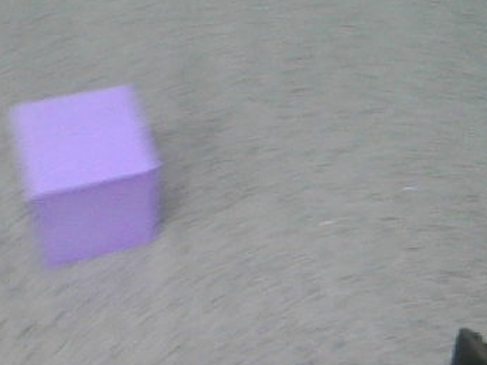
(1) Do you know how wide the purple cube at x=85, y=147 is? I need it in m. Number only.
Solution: 0.065
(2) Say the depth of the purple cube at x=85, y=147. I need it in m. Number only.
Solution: 0.342
